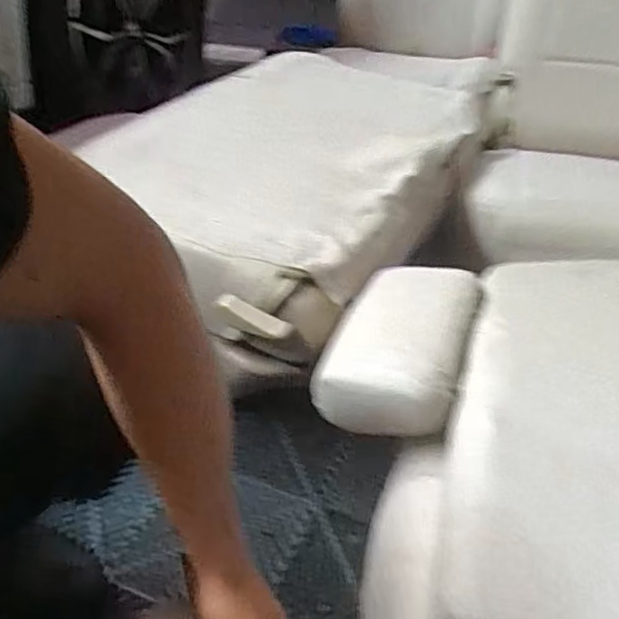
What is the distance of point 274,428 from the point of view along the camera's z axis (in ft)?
2.96

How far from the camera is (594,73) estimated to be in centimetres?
129.2

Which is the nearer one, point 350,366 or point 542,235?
point 350,366

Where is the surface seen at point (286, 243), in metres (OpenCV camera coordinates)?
(-0.031, -0.089, 0.807)

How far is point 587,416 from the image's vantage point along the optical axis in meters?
0.59

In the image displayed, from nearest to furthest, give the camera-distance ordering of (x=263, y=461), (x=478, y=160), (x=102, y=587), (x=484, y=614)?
(x=484, y=614)
(x=102, y=587)
(x=263, y=461)
(x=478, y=160)

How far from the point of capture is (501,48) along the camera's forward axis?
1620 mm

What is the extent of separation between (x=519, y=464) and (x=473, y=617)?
15.3 cm

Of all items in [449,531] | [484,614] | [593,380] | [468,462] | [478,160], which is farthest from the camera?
[478,160]

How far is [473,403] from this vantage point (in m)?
0.62

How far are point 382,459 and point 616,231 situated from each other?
0.57 meters

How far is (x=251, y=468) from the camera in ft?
2.82

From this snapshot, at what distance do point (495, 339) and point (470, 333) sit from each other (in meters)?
0.03

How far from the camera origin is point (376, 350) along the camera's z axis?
2.239 feet

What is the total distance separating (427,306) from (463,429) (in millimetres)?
194

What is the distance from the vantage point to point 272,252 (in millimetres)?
797

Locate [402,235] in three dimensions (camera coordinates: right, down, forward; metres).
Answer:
(0.135, -0.107, 0.863)

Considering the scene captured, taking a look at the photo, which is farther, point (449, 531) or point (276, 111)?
point (276, 111)

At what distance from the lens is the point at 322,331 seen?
29.97 inches

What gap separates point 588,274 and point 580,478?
0.35 meters

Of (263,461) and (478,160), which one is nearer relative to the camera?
(263,461)

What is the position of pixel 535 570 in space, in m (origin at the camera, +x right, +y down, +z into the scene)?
(0.177, 0.204, 0.470)

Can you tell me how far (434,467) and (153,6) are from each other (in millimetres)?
1733
